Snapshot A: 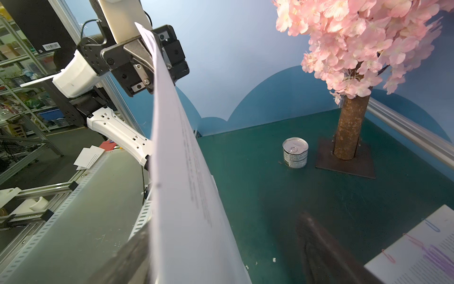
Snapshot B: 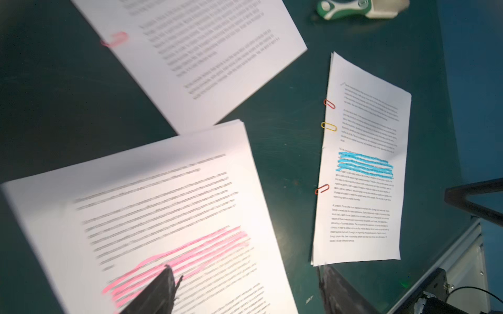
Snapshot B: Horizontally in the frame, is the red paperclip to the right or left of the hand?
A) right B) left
B) left
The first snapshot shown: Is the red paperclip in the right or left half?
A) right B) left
A) right
